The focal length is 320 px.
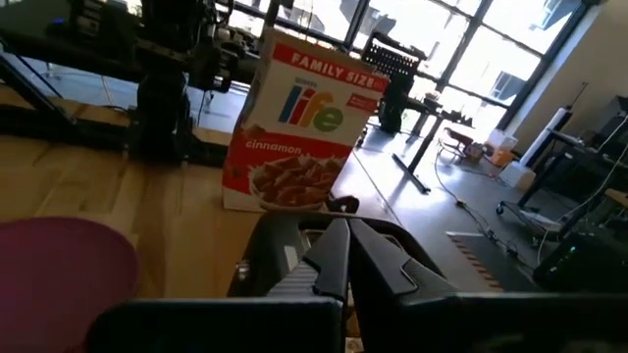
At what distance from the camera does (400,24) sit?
3.877 m

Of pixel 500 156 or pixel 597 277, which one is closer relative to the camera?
pixel 597 277

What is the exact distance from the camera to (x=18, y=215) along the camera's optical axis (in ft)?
1.407

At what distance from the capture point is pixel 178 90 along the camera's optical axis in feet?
1.934

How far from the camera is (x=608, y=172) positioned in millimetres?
2621

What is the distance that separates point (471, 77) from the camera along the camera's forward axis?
180.33 inches

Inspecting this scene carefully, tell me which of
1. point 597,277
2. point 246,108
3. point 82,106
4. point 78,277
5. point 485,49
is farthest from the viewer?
point 485,49

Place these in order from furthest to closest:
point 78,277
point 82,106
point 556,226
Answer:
point 556,226 > point 82,106 > point 78,277

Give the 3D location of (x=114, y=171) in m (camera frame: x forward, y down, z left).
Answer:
(0.570, -0.012, 0.372)

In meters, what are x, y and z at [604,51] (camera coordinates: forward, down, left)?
(4.343, -1.742, -3.927)

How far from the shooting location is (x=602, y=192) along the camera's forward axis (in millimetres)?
2540

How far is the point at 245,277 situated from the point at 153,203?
310 millimetres

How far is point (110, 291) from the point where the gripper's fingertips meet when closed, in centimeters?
39.0

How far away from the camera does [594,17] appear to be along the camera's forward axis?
4.170 meters

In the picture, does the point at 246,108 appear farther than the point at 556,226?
No

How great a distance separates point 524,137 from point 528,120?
277 mm

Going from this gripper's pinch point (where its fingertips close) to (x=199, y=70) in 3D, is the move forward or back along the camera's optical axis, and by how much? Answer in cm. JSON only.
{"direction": "forward", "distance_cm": 29.7}

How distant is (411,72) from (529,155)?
2771 mm

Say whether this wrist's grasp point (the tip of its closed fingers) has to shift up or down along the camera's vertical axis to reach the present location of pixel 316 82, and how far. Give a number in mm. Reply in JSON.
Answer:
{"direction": "up", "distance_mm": 163}

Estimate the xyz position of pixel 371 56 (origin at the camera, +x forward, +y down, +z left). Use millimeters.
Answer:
(2424, -928, -394)

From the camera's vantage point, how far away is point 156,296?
1.328ft

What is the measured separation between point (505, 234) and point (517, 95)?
2926 mm

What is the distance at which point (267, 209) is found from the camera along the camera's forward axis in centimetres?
61.7

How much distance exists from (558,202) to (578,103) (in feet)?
6.556

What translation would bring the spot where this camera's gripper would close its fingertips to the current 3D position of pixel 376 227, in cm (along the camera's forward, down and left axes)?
(31.9, 4.9, -6.6)

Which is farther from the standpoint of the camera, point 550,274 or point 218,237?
point 550,274

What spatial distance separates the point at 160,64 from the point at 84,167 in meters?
0.275
